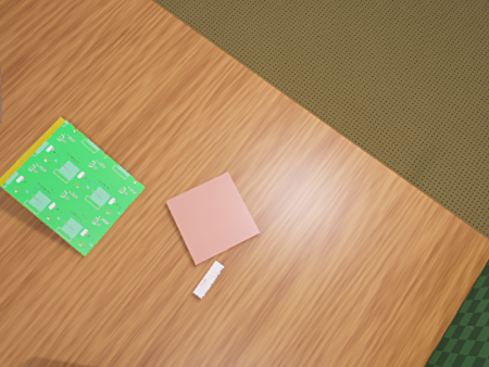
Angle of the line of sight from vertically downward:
16°
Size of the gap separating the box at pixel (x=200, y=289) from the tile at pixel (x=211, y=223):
7 mm
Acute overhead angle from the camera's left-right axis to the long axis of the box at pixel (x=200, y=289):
55°
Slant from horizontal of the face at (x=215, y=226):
0°
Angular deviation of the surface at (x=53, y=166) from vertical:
75°
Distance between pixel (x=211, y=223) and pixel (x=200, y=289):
96 mm
